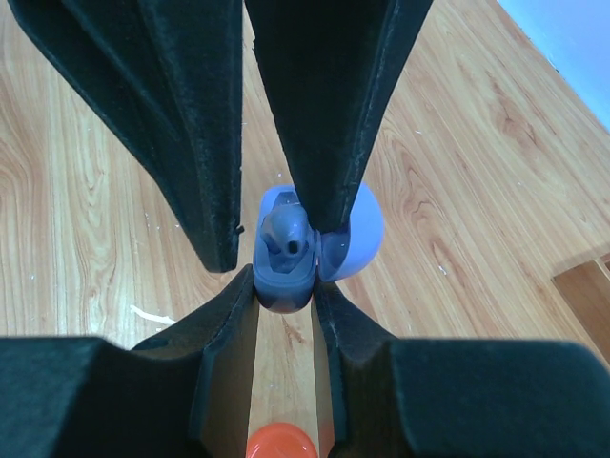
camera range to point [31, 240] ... 26.5 centimeters
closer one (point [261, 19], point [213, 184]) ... point [213, 184]
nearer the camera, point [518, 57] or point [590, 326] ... point [590, 326]
